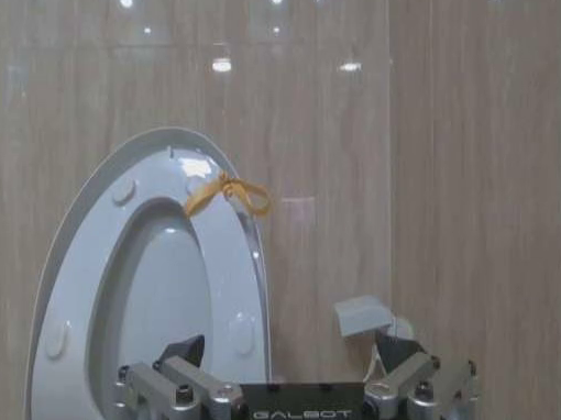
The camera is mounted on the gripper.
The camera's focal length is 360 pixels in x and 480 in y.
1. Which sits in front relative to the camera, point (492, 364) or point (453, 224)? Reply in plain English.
From the camera's viewpoint, the closer of point (492, 364) and point (453, 224) is point (492, 364).
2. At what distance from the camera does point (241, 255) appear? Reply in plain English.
In camera coordinates, point (241, 255) has a depth of 58.6 centimeters.
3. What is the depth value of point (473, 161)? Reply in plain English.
The scene depth at point (473, 161) is 51.8 centimeters.
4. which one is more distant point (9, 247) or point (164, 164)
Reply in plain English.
Between point (9, 247) and point (164, 164), the object deeper in the scene is point (9, 247).
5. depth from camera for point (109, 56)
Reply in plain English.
The depth of point (109, 56) is 92.0 centimeters.
